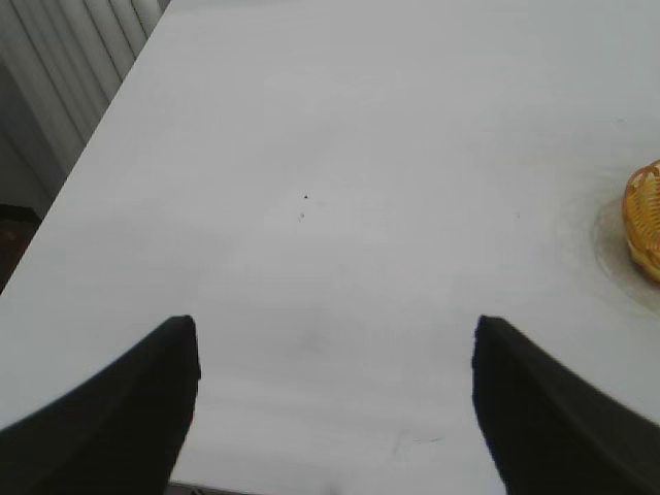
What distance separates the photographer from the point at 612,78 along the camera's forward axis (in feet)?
1.693

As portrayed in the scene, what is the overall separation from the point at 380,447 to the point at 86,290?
22.5cm

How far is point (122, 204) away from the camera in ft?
1.370

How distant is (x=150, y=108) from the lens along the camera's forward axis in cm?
48.4

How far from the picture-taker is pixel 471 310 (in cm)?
36.4

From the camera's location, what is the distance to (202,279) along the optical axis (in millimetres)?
378

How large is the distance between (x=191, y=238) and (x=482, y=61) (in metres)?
0.334

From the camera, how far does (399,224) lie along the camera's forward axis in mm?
408

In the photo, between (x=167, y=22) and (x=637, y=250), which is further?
(x=167, y=22)

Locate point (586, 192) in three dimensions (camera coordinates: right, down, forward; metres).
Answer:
(0.200, -0.033, 0.429)

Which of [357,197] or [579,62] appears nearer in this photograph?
[357,197]

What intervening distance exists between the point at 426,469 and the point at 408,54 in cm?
39.1

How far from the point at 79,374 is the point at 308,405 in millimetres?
146

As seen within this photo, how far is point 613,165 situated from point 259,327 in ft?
1.050

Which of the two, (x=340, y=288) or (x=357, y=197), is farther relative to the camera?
(x=357, y=197)

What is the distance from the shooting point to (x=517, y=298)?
0.370 metres

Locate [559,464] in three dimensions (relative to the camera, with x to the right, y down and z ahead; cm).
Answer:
(3.7, 3.8, 8.9)

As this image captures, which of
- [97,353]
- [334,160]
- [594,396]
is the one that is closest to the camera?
[594,396]

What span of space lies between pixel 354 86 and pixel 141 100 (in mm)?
197

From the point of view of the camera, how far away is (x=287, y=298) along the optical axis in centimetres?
36.9

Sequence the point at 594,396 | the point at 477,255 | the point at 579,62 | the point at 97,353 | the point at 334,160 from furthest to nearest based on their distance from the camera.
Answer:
1. the point at 579,62
2. the point at 334,160
3. the point at 477,255
4. the point at 97,353
5. the point at 594,396

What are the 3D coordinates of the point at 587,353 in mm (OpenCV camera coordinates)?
(162, 77, 347)

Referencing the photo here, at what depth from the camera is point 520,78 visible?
51.4 centimetres
